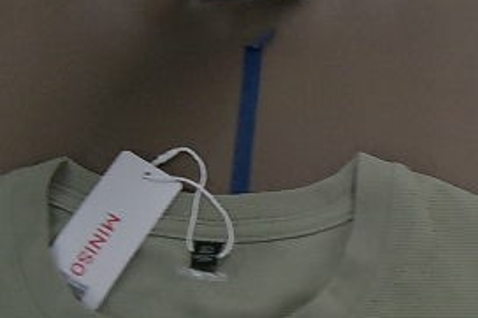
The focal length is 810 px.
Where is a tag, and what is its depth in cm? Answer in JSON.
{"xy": [111, 224], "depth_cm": 42.6}
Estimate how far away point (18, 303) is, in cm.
41.9
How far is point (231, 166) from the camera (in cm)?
43.2
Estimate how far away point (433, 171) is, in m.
0.42
